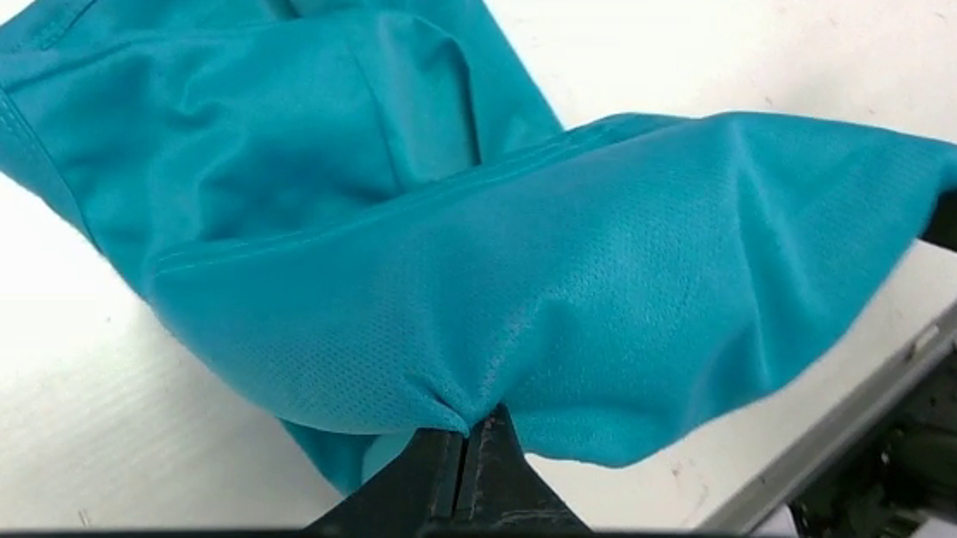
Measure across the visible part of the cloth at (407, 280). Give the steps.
Physical size ≈ 21.0 cm
Edge pixels: (324, 475), (509, 44)
Apparent size = √((509 - 324)² + (475 - 44)²) = 469 px
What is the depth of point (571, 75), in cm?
33.8
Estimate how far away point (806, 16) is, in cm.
40.9
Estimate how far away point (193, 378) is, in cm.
27.4
